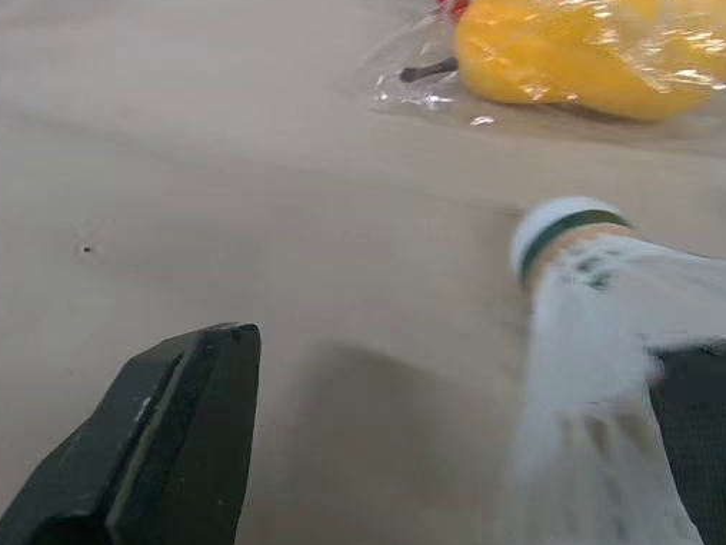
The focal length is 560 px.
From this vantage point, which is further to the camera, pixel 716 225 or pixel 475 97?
pixel 475 97

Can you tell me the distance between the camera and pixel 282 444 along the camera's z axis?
0.099 metres

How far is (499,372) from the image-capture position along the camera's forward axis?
0.108 metres

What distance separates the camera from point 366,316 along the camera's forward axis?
119 millimetres

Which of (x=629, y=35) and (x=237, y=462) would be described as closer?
(x=237, y=462)

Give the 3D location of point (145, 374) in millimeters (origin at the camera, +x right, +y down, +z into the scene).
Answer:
(-27, 13, 71)

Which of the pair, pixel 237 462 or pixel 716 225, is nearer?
pixel 237 462

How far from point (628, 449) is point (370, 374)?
0.047 metres

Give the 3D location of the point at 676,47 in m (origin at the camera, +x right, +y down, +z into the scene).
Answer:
(0.083, -0.059, 0.144)

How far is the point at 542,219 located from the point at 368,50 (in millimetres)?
112

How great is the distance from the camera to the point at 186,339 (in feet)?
0.263

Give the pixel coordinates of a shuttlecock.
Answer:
(583,321)

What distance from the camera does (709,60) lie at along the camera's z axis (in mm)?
152

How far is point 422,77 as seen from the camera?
0.620ft

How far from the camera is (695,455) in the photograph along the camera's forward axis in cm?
7.8

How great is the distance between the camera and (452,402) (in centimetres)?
10.4

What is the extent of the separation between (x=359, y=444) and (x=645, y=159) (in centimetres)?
11.3

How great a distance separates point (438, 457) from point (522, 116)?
115mm
